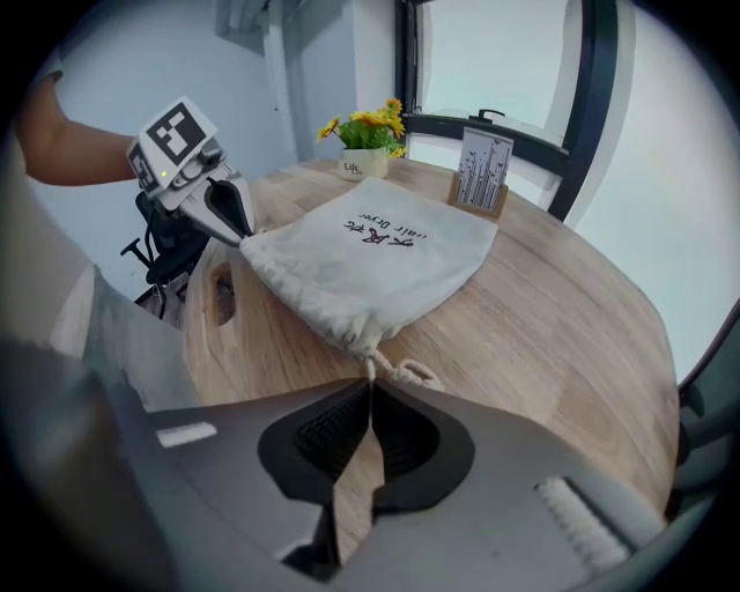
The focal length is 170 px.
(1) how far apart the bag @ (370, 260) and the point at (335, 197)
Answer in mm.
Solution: 231 millimetres
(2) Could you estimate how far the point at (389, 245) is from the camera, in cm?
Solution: 19.9 centimetres
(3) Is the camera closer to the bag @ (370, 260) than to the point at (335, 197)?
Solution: yes
